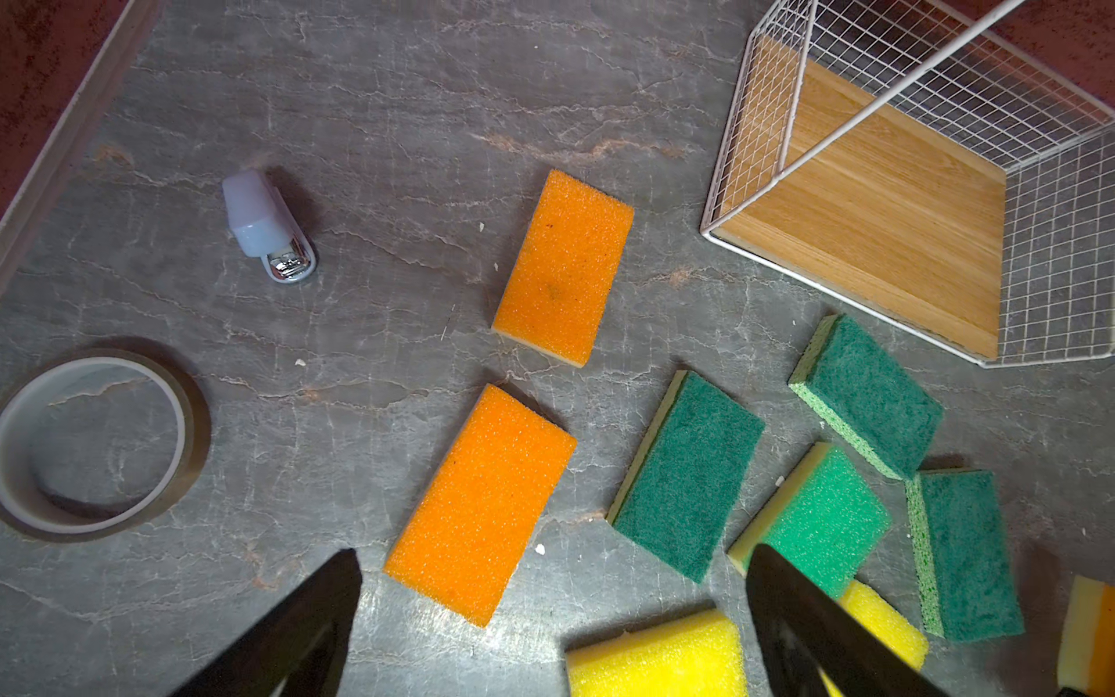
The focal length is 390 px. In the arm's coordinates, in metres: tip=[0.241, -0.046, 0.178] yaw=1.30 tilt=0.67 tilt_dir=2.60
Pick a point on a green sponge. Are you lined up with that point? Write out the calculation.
Green sponge: pixel (679, 492)
Spot straight below the gripper: (497, 480)
Offset right in the picture: about 0.123 m
Offset up in the picture: about -0.012 m
Picture right, in the arm's axes = (cos(yaw), sin(yaw)) = (cos(1.30), sin(1.30)) = (0.267, 0.964)
Picture up, in the arm's axes = (-sin(yaw), cos(yaw)) = (-0.964, 0.267)
Move = offset right * picture right + offset up * picture up = 0.123 * (0.267, 0.964) + (-0.012) * (-0.964, 0.267) = (0.044, 0.115) m
New position = tip + move = (0.241, -0.046) + (0.044, 0.115) = (0.285, 0.069) m
Length of the move = sqrt(0.044^2 + 0.115^2) = 0.123 m
Lined up (within 0.02 m)? 0.123 >= 0.02, so no
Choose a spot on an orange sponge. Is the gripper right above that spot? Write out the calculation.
Orange sponge: pixel (466, 535)
Spot straight below the gripper: (497, 480)
Offset right in the picture: about -0.018 m
Offset up in the picture: about -0.029 m
Picture right, in the arm's axes = (cos(yaw), sin(yaw)) = (cos(1.30), sin(1.30)) = (0.267, 0.964)
Picture up, in the arm's axes = (-sin(yaw), cos(yaw)) = (-0.964, 0.267)
Move = offset right * picture right + offset up * picture up = -0.018 * (0.267, 0.964) + (-0.029) * (-0.964, 0.267) = (0.023, -0.025) m
New position = tip + move = (0.241, -0.046) + (0.023, -0.025) = (0.264, -0.071) m
Length of the move = sqrt(0.023^2 + (-0.025)^2) = 0.034 m
Lined up (within 0.02 m)? 0.034 >= 0.02, so no
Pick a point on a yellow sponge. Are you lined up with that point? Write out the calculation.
Yellow sponge: pixel (683, 657)
Spot straight below the gripper: (497, 480)
Offset right in the picture: about 0.120 m
Offset up in the picture: about -0.106 m
Picture right, in the arm's axes = (cos(yaw), sin(yaw)) = (cos(1.30), sin(1.30)) = (0.267, 0.964)
Picture up, in the arm's axes = (-sin(yaw), cos(yaw)) = (-0.964, 0.267)
Move = offset right * picture right + offset up * picture up = 0.120 * (0.267, 0.964) + (-0.106) * (-0.964, 0.267) = (0.134, 0.087) m
New position = tip + move = (0.241, -0.046) + (0.134, 0.087) = (0.375, 0.041) m
Length of the move = sqrt(0.134^2 + 0.087^2) = 0.160 m
Lined up (within 0.02 m)? 0.160 >= 0.02, so no
